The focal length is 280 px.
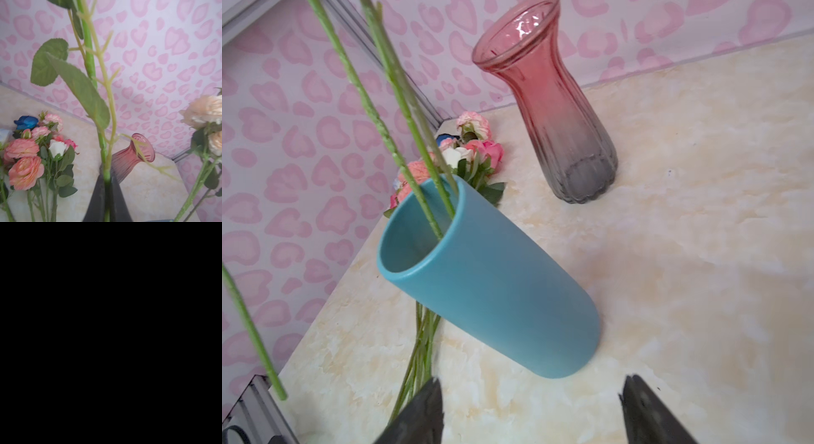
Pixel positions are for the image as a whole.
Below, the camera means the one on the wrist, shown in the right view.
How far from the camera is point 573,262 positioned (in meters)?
0.358

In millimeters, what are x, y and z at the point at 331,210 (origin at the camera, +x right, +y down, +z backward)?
(-455, -25, -716)

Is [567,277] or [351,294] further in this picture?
[351,294]

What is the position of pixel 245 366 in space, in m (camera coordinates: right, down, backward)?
(-0.572, 0.284, -0.608)

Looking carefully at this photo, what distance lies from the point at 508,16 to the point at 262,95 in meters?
0.596

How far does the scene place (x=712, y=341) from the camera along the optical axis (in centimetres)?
23.9

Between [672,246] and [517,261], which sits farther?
[672,246]

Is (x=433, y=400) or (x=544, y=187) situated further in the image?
(x=544, y=187)

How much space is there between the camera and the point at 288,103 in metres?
0.643

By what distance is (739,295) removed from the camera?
0.806ft

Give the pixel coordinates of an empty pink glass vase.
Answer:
(561, 109)

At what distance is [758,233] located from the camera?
26.5 cm

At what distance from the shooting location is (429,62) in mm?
736

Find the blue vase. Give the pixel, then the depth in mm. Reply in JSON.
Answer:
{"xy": [488, 279], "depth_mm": 172}

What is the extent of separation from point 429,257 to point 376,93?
2.586 feet

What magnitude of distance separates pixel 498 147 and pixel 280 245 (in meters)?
0.534

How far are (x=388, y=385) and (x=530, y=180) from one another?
0.366m

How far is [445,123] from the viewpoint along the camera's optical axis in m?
0.834

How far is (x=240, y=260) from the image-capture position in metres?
0.599
